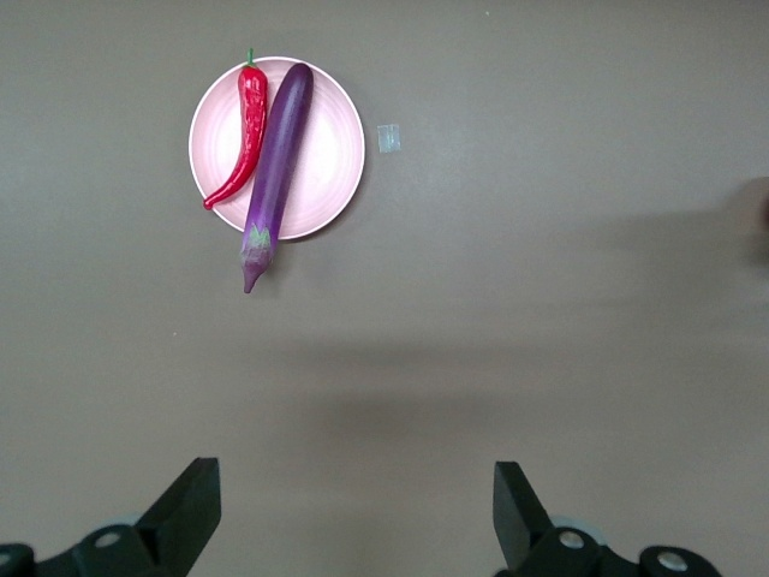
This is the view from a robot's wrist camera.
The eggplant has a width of 37 millimetres.
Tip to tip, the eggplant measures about 254 millimetres.
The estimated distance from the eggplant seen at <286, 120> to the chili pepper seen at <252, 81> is 59 millimetres.
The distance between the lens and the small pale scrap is 534 millimetres.
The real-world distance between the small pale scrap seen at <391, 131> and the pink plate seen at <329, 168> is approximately 82 millimetres.
